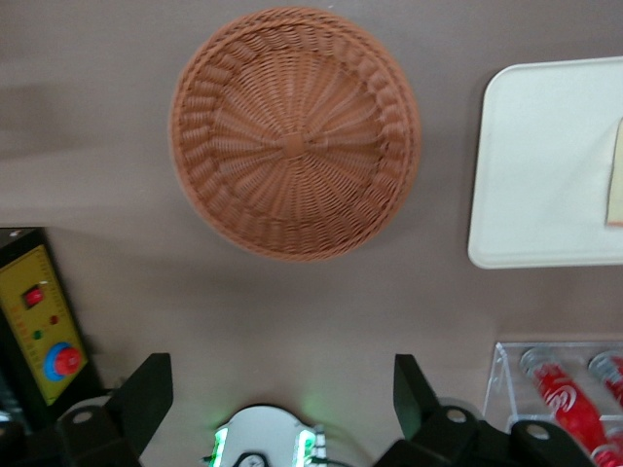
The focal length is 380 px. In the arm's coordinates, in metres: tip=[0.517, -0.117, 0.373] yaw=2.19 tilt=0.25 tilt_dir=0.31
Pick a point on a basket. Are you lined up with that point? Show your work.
Basket: at (294, 131)
Going straight down, the gripper lands at: (323, 171)
Error right in the picture ≈ -0.036 m
Error up in the picture ≈ 0.051 m
Picture right, in the arm's axes = (cos(yaw), sin(yaw)) = (cos(2.19), sin(2.19)) = (-0.580, 0.814)
Picture up, in the arm's axes = (-sin(yaw), cos(yaw)) = (-0.814, -0.580)
Move = error right × picture right + error up × picture up = -0.036 × (-0.580, 0.814) + 0.051 × (-0.814, -0.580) = (-0.021, -0.059) m
New position = tip + move = (0.517, -0.117) + (-0.021, -0.059) = (0.496, -0.176) m
Length of the move = √((-0.021)² + (-0.059)²) = 0.063 m
Lined up (within 0.02 m)? 0.063 ≥ 0.02, so no
